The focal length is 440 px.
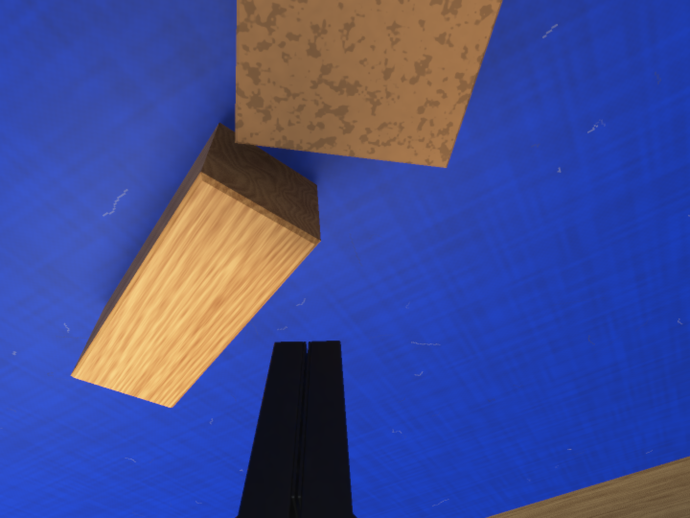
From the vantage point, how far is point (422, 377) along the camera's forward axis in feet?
0.856

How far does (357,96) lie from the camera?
126 millimetres

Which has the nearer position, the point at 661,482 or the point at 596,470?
the point at 596,470

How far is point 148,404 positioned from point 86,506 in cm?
14.5

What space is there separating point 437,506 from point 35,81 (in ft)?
1.322

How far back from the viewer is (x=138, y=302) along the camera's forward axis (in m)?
0.152

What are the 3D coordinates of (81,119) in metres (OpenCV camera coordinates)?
(-0.091, -0.048, 0.152)

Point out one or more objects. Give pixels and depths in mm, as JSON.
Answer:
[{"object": "box", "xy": [359, 75], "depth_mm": 122}, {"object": "block", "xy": [202, 271], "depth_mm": 146}]

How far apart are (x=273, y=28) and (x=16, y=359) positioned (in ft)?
0.706

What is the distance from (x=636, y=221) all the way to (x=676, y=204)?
17mm

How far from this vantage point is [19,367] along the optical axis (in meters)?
0.227

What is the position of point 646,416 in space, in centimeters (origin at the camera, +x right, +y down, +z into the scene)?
(21.5, 11.3, 31.2)

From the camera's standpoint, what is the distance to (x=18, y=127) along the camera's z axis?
0.498ft

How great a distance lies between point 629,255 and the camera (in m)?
0.214

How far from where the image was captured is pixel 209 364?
0.176 m

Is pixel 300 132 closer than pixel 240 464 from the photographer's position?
Yes

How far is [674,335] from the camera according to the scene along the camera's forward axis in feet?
0.839

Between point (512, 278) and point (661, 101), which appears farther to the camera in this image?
point (512, 278)
